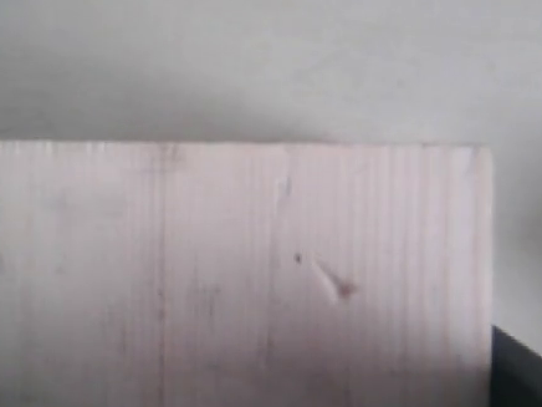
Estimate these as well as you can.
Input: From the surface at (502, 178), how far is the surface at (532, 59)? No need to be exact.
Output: 3 cm.
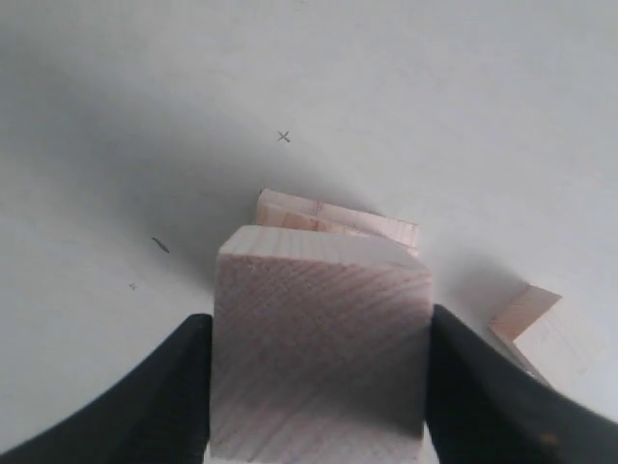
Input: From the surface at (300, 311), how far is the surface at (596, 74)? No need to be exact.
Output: 29 cm.
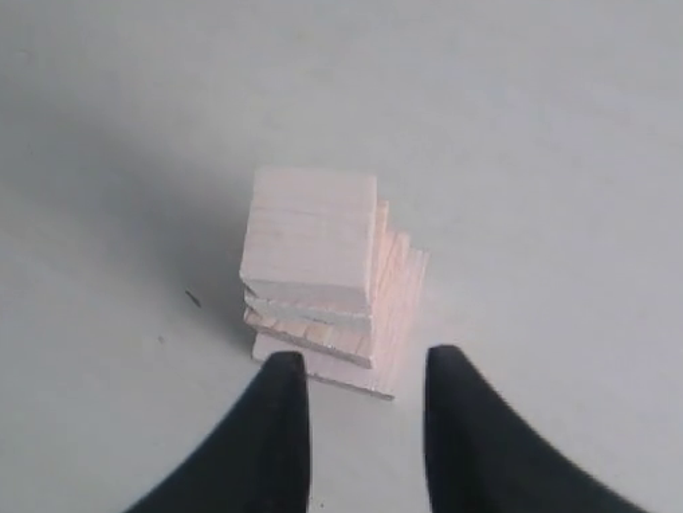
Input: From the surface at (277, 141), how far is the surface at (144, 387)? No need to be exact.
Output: 19 cm.
